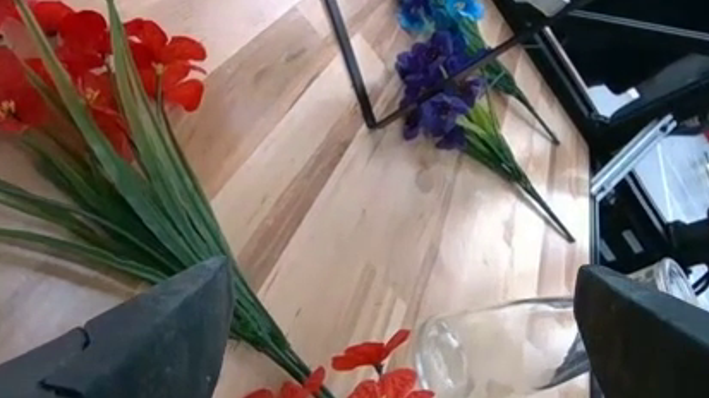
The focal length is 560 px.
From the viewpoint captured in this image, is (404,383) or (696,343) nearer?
(696,343)

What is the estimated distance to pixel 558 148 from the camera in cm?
68.7

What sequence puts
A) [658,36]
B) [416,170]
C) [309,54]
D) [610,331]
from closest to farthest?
[610,331], [309,54], [416,170], [658,36]

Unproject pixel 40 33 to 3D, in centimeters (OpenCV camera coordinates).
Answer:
(-9.7, -5.1, 17.2)

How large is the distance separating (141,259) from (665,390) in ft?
0.60

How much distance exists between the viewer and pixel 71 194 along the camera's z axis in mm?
207

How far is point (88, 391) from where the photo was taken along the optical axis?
0.06m

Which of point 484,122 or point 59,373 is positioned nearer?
point 59,373

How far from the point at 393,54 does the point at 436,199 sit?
12.7cm

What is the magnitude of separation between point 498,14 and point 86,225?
2.055ft

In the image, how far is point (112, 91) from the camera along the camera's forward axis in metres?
0.20

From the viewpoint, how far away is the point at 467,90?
1.303ft

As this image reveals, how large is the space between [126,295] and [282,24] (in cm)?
20.8

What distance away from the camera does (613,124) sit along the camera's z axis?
763 millimetres

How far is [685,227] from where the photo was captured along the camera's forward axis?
85.8 centimetres

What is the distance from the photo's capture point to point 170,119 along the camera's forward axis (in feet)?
0.85

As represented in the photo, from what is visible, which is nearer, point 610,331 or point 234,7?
point 610,331

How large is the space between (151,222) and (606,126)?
714 millimetres

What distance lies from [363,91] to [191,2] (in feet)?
0.44

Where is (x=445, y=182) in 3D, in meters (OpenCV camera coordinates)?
(0.071, -0.013, 0.435)

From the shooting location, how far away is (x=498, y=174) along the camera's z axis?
51.4cm

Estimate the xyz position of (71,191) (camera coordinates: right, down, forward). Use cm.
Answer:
(-10.5, -0.3, 20.6)

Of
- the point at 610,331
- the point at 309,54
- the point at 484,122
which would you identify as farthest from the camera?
the point at 484,122
